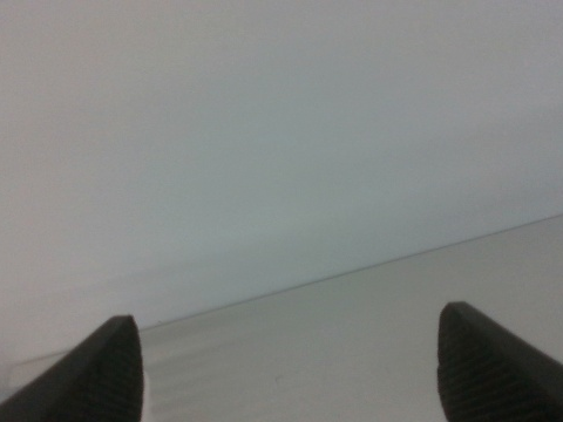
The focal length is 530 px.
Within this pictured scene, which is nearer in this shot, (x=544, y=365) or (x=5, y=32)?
(x=544, y=365)

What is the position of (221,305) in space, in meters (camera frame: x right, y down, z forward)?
(-0.077, 0.120, 0.675)

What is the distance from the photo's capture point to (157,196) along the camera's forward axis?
56.1 centimetres

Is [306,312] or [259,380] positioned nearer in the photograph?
[259,380]

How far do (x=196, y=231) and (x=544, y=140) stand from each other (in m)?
0.423

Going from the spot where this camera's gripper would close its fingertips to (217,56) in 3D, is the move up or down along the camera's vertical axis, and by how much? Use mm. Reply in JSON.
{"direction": "up", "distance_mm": 173}

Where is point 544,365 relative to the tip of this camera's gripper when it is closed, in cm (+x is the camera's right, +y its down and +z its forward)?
(4.1, -0.5, -3.0)

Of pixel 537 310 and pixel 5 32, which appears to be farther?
pixel 537 310

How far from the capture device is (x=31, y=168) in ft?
1.677

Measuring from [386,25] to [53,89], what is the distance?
12.35 inches

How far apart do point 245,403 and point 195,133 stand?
0.943 feet

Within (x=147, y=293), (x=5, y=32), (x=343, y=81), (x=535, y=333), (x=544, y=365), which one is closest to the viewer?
(x=544, y=365)

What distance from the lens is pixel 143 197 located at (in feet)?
1.832

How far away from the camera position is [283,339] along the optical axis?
2.047 ft

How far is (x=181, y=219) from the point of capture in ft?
1.922

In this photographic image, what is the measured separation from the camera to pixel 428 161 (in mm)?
615

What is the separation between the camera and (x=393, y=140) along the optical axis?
587 millimetres

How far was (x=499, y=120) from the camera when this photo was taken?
604 mm

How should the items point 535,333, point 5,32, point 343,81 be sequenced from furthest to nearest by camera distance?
1. point 535,333
2. point 343,81
3. point 5,32

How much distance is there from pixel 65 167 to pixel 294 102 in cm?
23.5

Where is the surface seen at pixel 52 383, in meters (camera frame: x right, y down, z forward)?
(-0.037, 0.028, 0.086)

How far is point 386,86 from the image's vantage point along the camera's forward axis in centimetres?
54.7

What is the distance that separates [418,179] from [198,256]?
0.894ft

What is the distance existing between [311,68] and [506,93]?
8.91 inches

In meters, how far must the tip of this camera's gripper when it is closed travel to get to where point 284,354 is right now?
0.503

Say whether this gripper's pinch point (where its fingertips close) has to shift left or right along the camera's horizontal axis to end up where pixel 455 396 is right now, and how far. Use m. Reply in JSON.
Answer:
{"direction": "right", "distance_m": 0.033}

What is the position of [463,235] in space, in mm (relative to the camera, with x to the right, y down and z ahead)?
(238, 31, 699)
